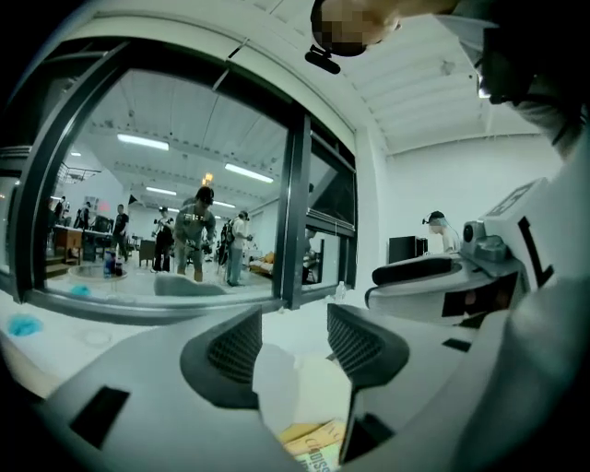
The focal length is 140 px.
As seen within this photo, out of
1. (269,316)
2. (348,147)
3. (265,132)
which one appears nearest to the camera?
(269,316)

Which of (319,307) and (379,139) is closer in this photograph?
(319,307)

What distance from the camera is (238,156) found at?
2.81 meters

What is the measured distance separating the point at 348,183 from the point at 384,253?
959 mm

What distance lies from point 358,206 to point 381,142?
1.46 m

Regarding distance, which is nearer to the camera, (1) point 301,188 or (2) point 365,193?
(1) point 301,188

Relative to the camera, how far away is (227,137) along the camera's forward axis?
2194 millimetres

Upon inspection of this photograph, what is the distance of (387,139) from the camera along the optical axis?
1.93m

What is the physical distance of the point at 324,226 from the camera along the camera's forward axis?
1.18m

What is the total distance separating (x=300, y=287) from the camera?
0.91 metres

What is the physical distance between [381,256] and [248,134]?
290.8 cm

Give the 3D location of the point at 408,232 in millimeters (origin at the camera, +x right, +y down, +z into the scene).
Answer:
(1851, -79, 1883)

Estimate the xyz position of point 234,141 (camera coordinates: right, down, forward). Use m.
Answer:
(-1.201, -1.925, 2.317)

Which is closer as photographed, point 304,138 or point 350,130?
point 304,138

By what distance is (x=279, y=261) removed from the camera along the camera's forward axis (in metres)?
1.00

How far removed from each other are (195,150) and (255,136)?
142.5cm

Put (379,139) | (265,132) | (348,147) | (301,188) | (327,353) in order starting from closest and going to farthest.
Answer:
1. (327,353)
2. (301,188)
3. (348,147)
4. (379,139)
5. (265,132)

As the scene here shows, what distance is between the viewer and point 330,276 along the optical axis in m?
1.68

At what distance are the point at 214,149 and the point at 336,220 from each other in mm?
3057

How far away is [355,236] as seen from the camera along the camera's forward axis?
1.55 metres

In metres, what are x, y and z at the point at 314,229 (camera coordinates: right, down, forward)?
(0.170, -0.073, 1.166)

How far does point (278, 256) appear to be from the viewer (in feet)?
3.34

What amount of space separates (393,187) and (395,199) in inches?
9.16
